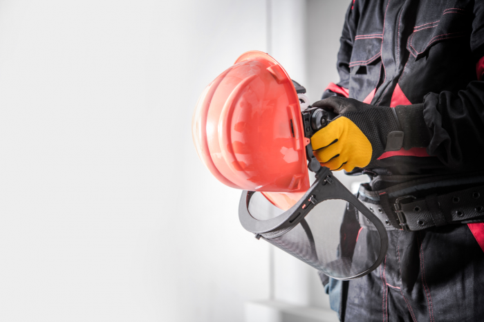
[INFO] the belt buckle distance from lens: 30 inches
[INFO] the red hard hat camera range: 25 inches
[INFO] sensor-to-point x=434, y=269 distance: 30 inches
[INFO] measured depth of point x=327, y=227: 35 inches
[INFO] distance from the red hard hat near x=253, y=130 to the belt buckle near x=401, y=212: 14 inches
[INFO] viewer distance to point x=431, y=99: 27 inches
